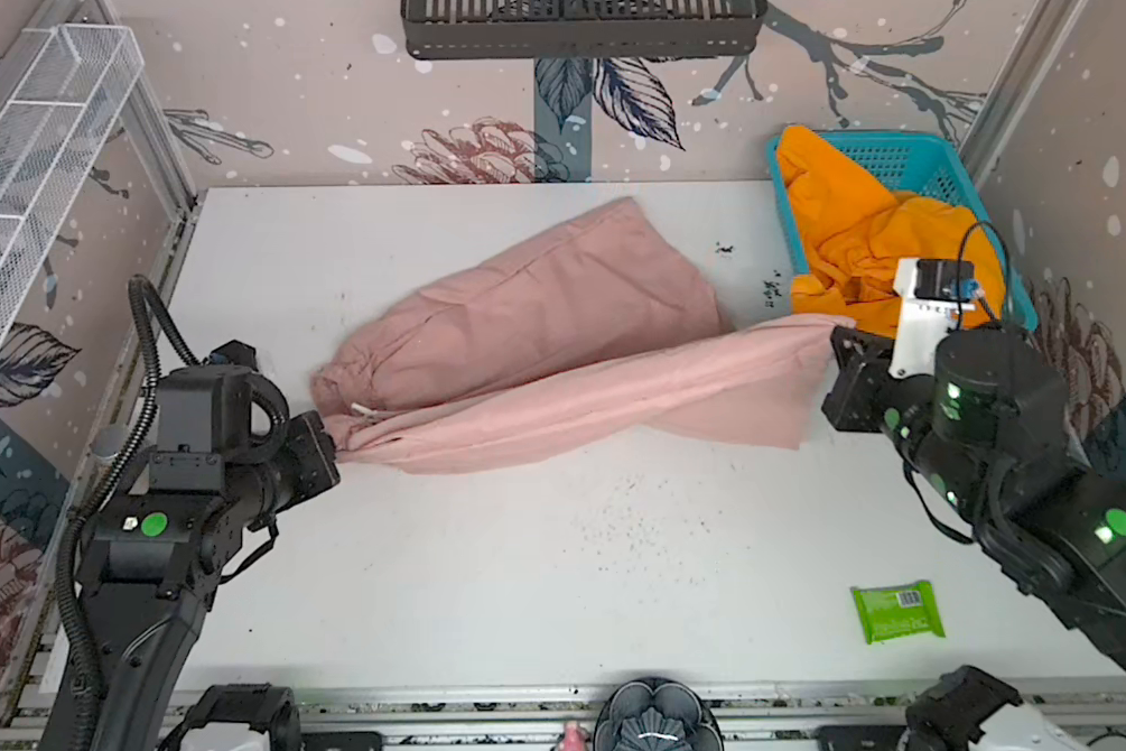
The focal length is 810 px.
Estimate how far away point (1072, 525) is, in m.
0.469
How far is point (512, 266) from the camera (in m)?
1.120
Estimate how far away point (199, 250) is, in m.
1.170
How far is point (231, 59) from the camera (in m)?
1.083
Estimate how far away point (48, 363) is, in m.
0.949
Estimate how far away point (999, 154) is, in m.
1.177
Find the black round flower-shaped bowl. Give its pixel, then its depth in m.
(658, 750), 0.750 m
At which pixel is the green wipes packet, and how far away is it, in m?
(910, 609), 0.833 m
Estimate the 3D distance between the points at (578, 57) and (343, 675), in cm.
79.4
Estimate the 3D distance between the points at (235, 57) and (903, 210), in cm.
91.2
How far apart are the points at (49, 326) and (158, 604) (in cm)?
60.3
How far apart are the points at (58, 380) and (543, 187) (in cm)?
69.7
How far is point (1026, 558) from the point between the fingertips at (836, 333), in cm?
26.0
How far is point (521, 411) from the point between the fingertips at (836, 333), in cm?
28.5
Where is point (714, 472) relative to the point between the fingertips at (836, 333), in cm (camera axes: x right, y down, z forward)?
-5.2, 18.4, 24.1
